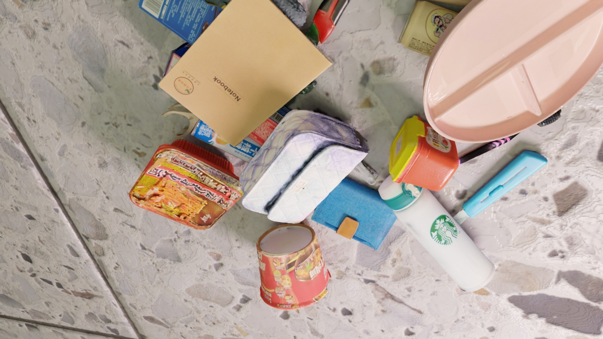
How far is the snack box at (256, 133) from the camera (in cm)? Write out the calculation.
Edges: (173, 49), (274, 129)
Actual span parallel to the image plane: about 20.0 cm
Apparent span = sqrt((274 - 173)^2 + (129 - 49)^2) = 129 px
Focal length: about 430 px
Depth = focal length * actual span / apparent span = 430 * 20.0 / 129 = 66.7 cm
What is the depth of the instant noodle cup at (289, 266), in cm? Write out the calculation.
Edges: (293, 223), (293, 309)
Actual span parallel to the image plane: about 15.8 cm
Apparent span = 309 - 223 = 86 px
Depth = focal length * actual span / apparent span = 430 * 15.8 / 86 = 79.0 cm
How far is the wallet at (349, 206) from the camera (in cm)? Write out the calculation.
Edges: (324, 199), (389, 230)
Actual span parallel to the image plane: about 12.4 cm
Apparent span = sqrt((389 - 324)^2 + (230 - 199)^2) = 72 px
Depth = focal length * actual span / apparent span = 430 * 12.4 / 72 = 74.1 cm
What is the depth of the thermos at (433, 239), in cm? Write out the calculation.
Edges: (389, 177), (485, 286)
Actual span parallel to the image plane: about 22.8 cm
Apparent span = sqrt((485 - 389)^2 + (286 - 177)^2) = 145 px
Depth = focal length * actual span / apparent span = 430 * 22.8 / 145 = 67.6 cm
